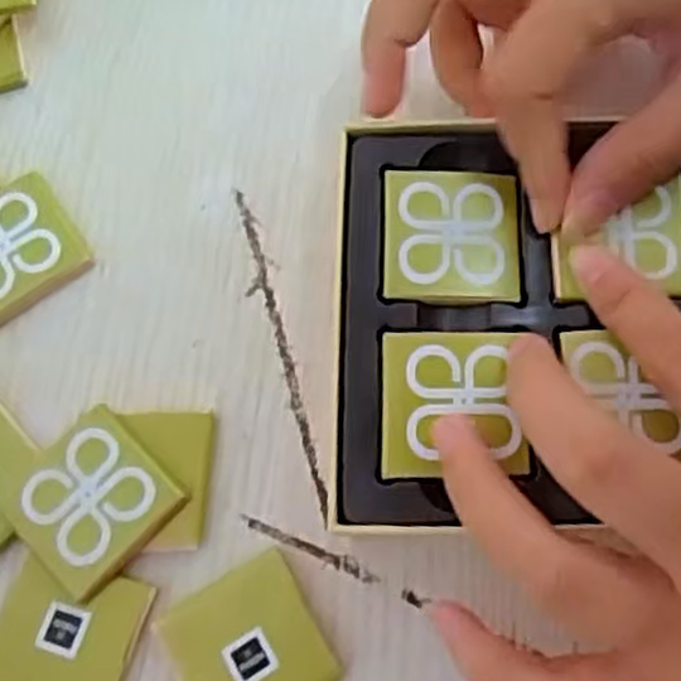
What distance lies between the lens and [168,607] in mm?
243

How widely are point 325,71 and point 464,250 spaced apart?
3.26 inches

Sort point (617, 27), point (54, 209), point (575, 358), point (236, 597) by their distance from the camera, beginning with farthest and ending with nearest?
point (54, 209), point (236, 597), point (575, 358), point (617, 27)

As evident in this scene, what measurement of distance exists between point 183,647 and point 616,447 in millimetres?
125

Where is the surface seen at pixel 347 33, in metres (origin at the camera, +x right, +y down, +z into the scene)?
(0.002, -0.098, 0.273)

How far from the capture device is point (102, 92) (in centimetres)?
28.1

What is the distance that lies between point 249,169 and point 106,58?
61mm

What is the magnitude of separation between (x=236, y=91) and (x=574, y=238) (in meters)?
0.12

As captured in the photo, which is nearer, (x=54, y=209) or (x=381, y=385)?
(x=381, y=385)

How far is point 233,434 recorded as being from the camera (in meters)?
0.25

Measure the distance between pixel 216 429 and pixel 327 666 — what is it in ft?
0.22

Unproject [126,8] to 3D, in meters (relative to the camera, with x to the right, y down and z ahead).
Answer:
(-0.069, -0.107, 0.284)

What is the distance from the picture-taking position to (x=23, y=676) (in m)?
0.24

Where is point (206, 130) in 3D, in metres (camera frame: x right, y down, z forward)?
(-0.041, -0.065, 0.273)

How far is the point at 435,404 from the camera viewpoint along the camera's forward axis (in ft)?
0.71

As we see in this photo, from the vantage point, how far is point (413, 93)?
0.26 metres

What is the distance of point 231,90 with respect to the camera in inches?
10.77

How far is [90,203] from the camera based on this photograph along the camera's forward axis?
27.4 centimetres

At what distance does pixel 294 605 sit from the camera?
0.789 ft

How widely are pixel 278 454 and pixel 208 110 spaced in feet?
0.35

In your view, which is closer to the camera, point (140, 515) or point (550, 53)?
point (550, 53)

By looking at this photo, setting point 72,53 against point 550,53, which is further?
point 72,53

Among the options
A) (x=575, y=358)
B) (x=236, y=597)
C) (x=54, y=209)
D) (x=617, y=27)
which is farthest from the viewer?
(x=54, y=209)
